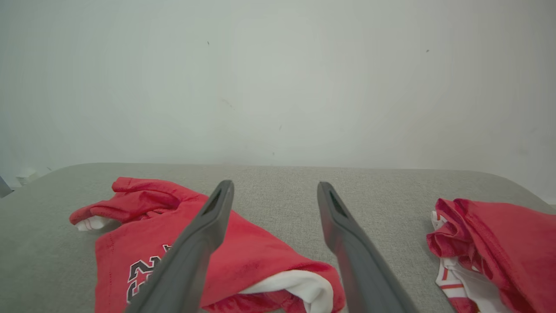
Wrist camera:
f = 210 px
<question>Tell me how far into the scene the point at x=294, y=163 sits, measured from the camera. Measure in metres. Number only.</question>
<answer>0.718</answer>
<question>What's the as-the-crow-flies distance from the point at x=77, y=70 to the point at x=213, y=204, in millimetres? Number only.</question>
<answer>887</answer>
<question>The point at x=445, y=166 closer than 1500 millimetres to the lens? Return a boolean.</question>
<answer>true</answer>
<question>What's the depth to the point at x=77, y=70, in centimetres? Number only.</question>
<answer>66.4</answer>
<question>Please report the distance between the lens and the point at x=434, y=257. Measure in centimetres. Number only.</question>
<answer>23.3</answer>
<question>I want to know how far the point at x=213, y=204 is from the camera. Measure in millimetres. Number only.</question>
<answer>92</answer>
